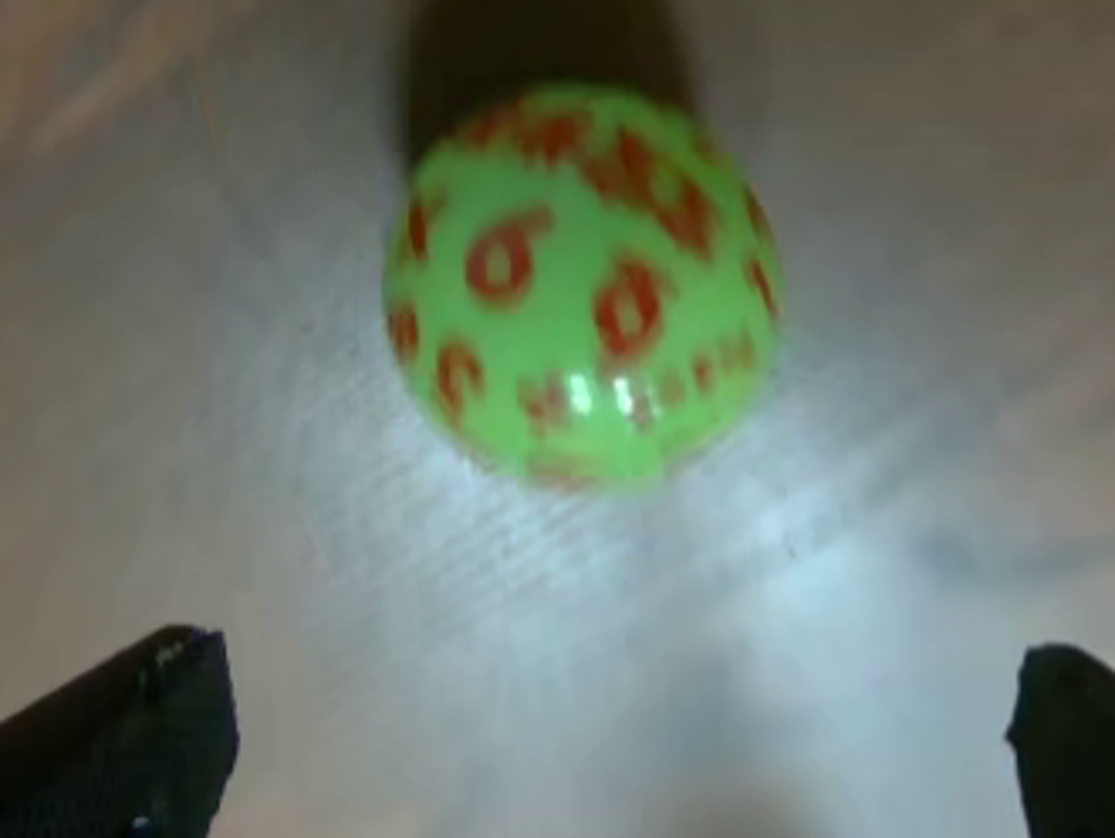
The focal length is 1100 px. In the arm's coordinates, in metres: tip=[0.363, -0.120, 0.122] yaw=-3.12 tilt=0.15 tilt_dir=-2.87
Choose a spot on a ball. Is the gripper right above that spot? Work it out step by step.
Ball: pixel (582, 275)
Spot straight below the gripper: (549, 387)
Offset right in the picture ≈ 0.005 m
Offset up in the picture ≈ 0.016 m
Picture right, in the arm's axes = (cos(yaw), sin(yaw)) = (cos(-3.12), sin(-3.12)) = (-1.000, -0.022)
Picture up, in the arm's axes = (-sin(yaw), cos(yaw)) = (0.022, -1.000)
Move = offset right * picture right + offset up * picture up = 0.005 * (-1.000, -0.022) + 0.016 * (0.022, -1.000) = (-0.005, -0.016) m
Target = tip + move = (0.363, -0.120) + (-0.005, -0.016) = (0.358, -0.136) m
Length of the move = sqrt((-0.005)^2 + (-0.016)^2) = 0.017 m
Lined up (within 0.02 m)? 0.017 < 0.02, so yes
